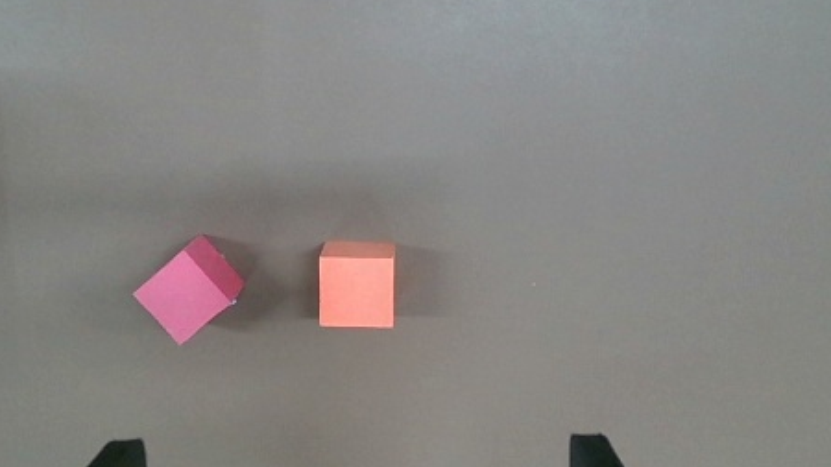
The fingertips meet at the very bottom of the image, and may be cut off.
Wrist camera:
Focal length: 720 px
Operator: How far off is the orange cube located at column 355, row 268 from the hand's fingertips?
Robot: 16.7 inches.
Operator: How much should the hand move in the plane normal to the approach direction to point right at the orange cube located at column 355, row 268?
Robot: 1.1 inches to the left and 2.1 inches down.
